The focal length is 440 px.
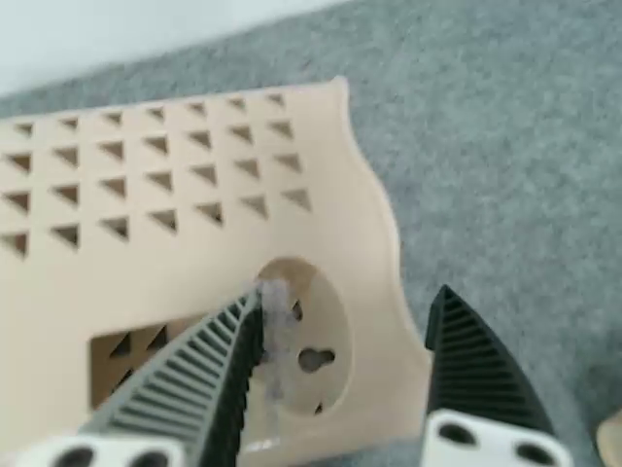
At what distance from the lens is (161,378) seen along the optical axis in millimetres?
91

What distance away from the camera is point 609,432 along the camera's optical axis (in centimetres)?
17.4

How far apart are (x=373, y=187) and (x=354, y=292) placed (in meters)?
0.045

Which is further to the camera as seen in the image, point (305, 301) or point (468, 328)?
point (305, 301)

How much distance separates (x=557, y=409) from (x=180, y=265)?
160 mm

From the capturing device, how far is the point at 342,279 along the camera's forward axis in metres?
0.169

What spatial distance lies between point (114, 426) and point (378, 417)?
0.106 meters

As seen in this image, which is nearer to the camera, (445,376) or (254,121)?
(445,376)

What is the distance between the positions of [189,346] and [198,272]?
0.204ft

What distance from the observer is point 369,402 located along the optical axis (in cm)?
16.0

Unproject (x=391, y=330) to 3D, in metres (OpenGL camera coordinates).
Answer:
(0.034, -0.038, -0.169)

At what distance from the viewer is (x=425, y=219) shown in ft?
0.626

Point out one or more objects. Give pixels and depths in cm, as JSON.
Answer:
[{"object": "basket", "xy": [194, 184], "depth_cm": 17.0}]

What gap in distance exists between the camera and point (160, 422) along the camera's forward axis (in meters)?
0.081

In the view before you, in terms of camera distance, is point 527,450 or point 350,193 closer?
point 527,450

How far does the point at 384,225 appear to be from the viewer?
0.179 meters

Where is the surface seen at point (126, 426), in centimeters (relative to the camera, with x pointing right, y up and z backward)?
(-3.1, -3.5, -7.9)

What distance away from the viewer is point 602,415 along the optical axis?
0.182 m
